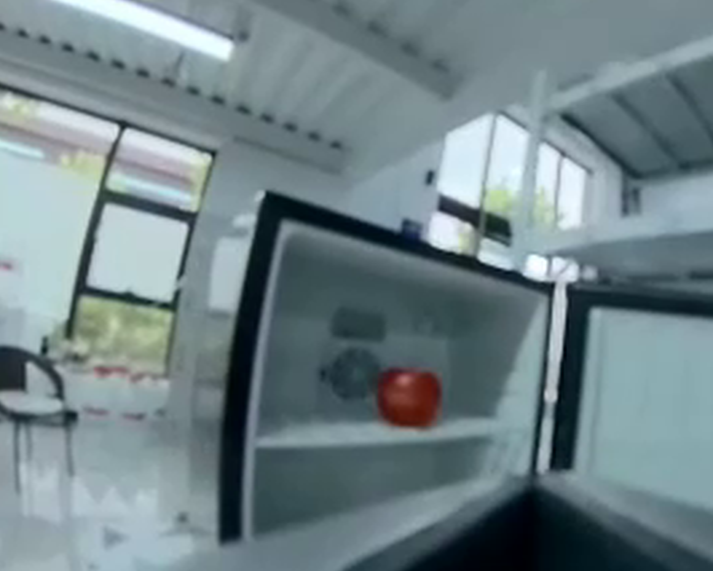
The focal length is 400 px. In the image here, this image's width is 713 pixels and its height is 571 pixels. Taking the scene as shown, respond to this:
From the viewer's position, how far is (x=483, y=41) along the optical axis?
2.12 m

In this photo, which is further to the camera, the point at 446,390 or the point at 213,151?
the point at 213,151

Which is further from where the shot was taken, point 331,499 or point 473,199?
point 473,199

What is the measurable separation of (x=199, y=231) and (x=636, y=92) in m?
3.29

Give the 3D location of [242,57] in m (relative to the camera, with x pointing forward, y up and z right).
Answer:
(2.943, 1.640, -0.935)

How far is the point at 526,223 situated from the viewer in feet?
3.27

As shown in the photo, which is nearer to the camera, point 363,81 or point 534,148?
point 534,148

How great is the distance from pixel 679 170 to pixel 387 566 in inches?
62.52

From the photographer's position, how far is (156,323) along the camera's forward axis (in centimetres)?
367.1

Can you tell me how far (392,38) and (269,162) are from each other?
1915 mm

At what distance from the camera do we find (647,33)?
131.1 cm

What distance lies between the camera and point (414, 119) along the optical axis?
3071 mm

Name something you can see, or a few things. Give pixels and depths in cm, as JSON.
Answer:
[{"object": "tomato", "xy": [411, 390], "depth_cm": 46.6}]

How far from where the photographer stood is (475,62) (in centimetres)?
235.5

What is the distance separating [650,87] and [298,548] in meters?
1.17

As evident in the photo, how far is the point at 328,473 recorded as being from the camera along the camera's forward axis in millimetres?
605

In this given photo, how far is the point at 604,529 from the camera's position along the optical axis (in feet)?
0.22

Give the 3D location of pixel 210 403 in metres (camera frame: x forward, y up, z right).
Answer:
(0.439, -0.119, -0.155)
